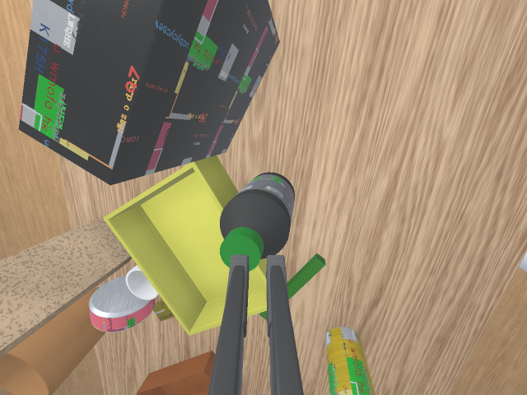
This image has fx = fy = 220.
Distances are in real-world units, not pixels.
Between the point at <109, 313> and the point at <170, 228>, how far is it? 0.135 m
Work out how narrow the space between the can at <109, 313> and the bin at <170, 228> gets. 0.048 m
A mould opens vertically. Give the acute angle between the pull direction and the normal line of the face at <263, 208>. 56°
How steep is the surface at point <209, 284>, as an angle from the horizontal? 0°
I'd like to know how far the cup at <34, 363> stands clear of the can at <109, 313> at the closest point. 0.026 m
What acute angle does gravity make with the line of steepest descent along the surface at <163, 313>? 90°
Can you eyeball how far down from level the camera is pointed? 70°
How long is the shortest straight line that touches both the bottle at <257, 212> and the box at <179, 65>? 0.049 m
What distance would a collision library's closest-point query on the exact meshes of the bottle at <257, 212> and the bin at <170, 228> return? 0.005 m
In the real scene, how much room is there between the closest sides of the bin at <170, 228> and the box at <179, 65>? 0.009 m
